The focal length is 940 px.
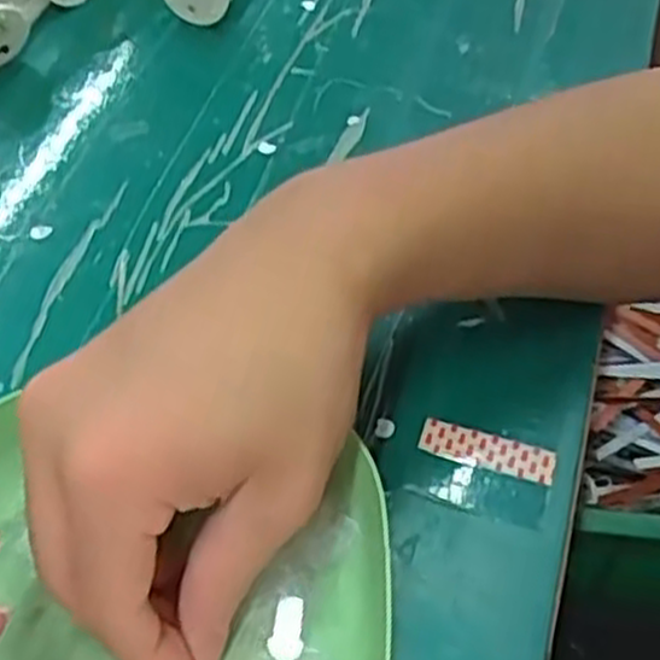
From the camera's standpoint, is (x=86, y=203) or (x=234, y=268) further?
(x=86, y=203)

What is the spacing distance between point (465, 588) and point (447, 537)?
1.6 centimetres

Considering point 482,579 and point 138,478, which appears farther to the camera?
point 482,579

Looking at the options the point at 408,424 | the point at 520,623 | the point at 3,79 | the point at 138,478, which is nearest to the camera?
the point at 138,478

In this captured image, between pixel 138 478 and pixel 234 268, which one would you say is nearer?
pixel 138 478

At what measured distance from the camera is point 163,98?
423 millimetres

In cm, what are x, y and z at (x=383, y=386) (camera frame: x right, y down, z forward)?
(1.8, 2.0, 33.0)

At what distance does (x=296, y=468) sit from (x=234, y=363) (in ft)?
0.103

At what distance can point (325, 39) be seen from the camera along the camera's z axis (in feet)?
1.463

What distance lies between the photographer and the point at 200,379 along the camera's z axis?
0.767ft

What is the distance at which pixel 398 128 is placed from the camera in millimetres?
417

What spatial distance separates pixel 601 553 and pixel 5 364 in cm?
49.8

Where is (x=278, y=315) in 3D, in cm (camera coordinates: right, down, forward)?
(-1.3, -0.4, 23.9)

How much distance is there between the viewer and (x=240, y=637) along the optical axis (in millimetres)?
279

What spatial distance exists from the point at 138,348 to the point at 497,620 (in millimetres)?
140

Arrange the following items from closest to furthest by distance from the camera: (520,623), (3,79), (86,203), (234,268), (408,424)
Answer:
(234,268), (520,623), (408,424), (86,203), (3,79)

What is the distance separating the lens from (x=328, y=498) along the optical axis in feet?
0.965

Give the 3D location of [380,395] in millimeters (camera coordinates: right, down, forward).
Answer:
(18, 23, 329)

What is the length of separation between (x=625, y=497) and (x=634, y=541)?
14.9 centimetres

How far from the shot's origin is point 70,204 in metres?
0.387

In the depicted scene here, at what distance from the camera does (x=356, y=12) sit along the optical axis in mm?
459

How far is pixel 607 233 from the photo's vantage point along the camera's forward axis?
304mm

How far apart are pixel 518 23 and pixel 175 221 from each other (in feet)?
0.645
